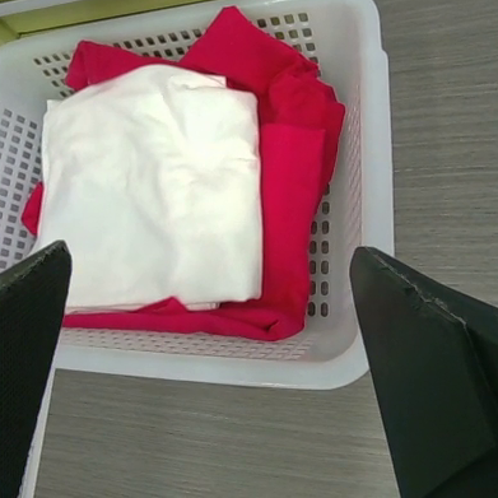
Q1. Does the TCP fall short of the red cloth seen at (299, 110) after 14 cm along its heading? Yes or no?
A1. yes

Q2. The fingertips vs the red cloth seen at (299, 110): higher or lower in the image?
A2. lower

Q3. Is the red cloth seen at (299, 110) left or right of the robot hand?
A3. right

